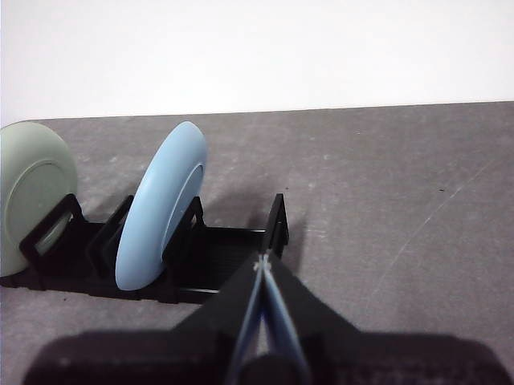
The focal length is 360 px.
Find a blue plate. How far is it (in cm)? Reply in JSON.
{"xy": [170, 184], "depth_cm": 33.2}
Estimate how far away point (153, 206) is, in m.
0.322
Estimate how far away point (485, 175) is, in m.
0.537
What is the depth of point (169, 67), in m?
0.801
